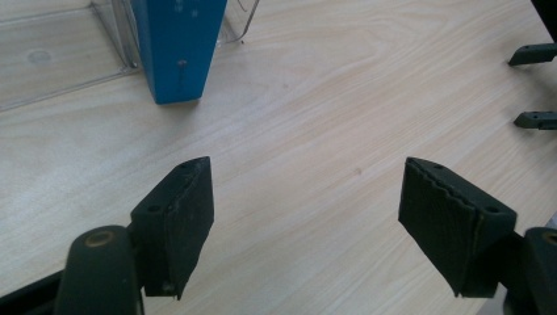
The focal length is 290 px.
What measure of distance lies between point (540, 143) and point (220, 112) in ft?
1.20

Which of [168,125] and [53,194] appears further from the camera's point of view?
[168,125]

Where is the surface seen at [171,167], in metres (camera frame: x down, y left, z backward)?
(0.006, 0.064, -0.170)

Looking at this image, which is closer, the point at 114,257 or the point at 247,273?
the point at 114,257

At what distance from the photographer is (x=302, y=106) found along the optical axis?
8.43 inches

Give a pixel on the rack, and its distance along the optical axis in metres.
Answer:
(58,59), 0.158 metres

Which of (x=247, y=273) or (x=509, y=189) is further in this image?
(x=509, y=189)

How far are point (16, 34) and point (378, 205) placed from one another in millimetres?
252

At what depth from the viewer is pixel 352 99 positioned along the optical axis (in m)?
0.23

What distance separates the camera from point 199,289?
161 millimetres

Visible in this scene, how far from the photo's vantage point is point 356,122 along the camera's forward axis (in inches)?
9.06

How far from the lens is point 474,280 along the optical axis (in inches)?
2.75

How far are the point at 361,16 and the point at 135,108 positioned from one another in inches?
8.30

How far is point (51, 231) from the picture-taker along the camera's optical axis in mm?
142

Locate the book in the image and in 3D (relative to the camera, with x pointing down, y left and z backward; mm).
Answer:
(178, 45), at (-50, 44, -125)

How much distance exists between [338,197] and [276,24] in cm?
14.2

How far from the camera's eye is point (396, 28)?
275 millimetres

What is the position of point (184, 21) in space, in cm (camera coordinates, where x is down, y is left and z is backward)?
(-5.4, 3.8, -11.3)

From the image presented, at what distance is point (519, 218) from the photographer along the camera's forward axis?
0.28 meters
